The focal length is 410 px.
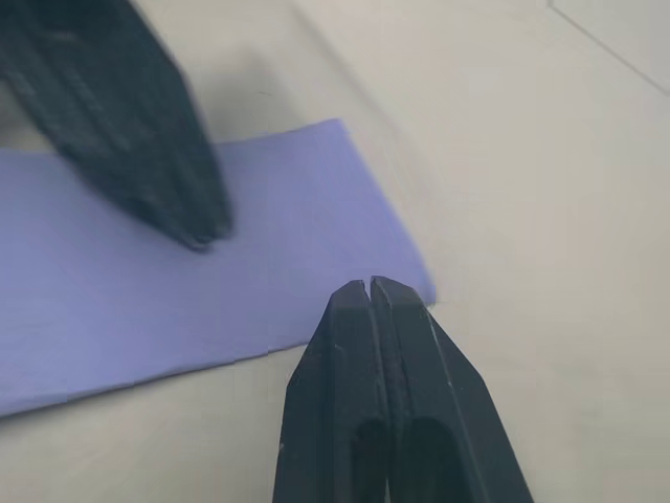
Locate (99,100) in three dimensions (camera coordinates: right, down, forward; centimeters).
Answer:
(-5.3, -3.3, 9.1)

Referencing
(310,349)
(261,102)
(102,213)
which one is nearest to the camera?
(310,349)

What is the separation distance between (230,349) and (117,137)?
0.176 feet

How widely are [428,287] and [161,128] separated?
7.7cm

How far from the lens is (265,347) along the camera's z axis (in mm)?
92

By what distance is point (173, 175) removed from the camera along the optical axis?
0.10 m

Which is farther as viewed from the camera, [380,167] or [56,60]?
[380,167]

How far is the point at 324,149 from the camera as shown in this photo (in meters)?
0.13

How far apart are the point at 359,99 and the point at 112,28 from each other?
3.31 inches

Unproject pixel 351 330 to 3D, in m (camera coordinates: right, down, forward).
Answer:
(0.003, 0.014, 0.069)

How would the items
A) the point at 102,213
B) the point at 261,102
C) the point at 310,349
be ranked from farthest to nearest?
the point at 261,102, the point at 102,213, the point at 310,349

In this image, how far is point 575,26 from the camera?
214mm

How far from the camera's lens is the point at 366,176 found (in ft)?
0.42

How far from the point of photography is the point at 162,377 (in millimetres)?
85

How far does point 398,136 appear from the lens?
142 mm

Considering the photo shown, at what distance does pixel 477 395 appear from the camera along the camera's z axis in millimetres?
61

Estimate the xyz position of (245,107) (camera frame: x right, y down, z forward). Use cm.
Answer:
(-3.0, -4.8, 13.8)

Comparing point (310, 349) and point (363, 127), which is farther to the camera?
point (363, 127)

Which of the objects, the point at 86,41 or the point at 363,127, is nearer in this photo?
the point at 86,41

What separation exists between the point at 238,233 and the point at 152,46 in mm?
51

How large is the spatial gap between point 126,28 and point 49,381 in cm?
8.1

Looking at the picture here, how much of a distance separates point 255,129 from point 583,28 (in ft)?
0.62

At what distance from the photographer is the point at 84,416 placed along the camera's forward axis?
3.13 inches
